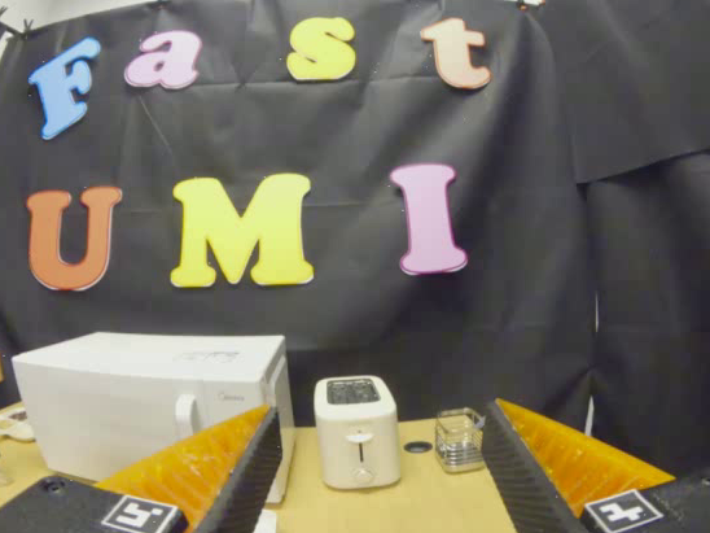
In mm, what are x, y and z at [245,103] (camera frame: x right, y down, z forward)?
(-300, -499, 1018)

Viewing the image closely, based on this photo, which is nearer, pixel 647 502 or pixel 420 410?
pixel 647 502

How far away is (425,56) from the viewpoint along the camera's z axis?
1036mm

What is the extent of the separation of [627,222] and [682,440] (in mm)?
574

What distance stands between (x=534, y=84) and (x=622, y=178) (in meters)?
0.428

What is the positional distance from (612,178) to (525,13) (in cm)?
71.8

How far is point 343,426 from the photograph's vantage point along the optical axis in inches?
22.32

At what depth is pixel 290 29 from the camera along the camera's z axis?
3.412ft

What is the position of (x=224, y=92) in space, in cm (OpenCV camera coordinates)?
(-36.4, -54.0, 101.5)

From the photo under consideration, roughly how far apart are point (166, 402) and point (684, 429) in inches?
37.76

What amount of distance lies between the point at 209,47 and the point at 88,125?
43.7 centimetres

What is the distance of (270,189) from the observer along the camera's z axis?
39.90 inches

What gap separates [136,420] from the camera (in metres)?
0.505

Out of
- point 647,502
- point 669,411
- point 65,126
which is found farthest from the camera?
point 65,126

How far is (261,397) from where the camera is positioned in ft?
1.650

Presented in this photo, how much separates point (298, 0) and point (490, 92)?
688 millimetres

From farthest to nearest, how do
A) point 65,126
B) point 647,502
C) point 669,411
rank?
point 65,126, point 669,411, point 647,502

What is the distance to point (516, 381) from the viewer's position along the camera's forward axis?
38.38 inches

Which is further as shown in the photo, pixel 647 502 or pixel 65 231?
pixel 65 231

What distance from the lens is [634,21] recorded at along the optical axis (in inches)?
24.92

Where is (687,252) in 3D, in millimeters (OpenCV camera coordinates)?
(660, -23, 632)

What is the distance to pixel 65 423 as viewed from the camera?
49.9 cm
